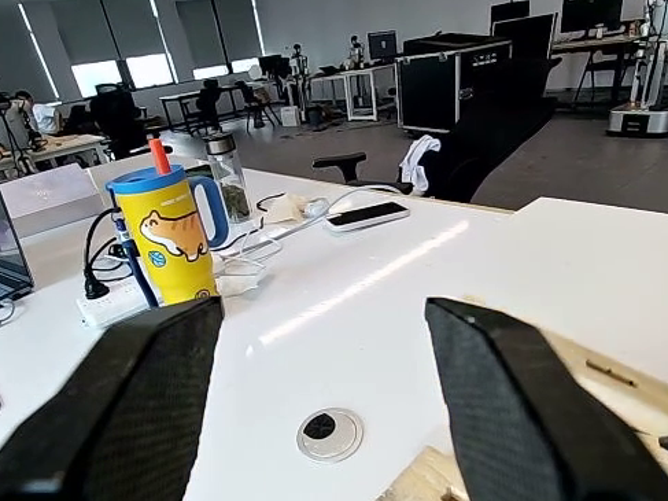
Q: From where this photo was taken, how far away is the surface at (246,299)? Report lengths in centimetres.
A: 60.2
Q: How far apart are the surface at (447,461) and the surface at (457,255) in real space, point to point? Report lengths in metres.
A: 0.381
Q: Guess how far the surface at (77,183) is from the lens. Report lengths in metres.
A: 1.175
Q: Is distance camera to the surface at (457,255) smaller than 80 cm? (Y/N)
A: Y
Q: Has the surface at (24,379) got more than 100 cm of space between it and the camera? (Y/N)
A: N
